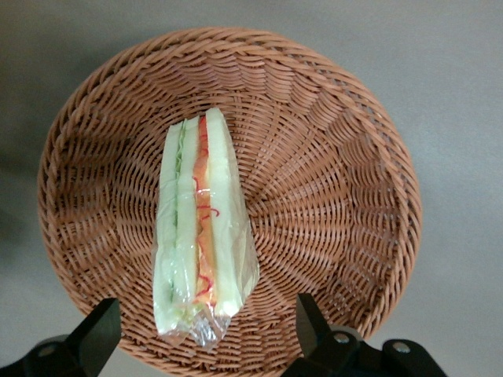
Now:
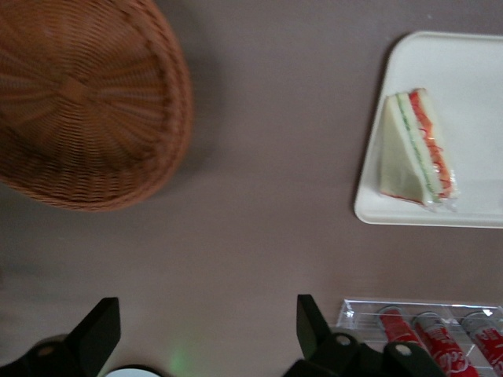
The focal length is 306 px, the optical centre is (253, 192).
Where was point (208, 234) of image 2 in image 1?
out of view
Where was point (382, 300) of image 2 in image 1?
out of view
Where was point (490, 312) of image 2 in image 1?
out of view
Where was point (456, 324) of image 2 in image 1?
out of view
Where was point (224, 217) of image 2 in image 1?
out of view
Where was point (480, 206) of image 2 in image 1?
out of view
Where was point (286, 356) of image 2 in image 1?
out of view
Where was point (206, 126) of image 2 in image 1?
hidden
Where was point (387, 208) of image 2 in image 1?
out of view
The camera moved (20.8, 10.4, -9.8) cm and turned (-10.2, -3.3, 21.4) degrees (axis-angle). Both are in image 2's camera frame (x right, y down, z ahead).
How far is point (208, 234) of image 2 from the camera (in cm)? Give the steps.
Same point in image 1: out of view, so can't triangulate
Depth ≈ 48.8 cm
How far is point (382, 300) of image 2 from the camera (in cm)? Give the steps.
Same point in image 1: out of view, so can't triangulate
Depth ≈ 56.3 cm
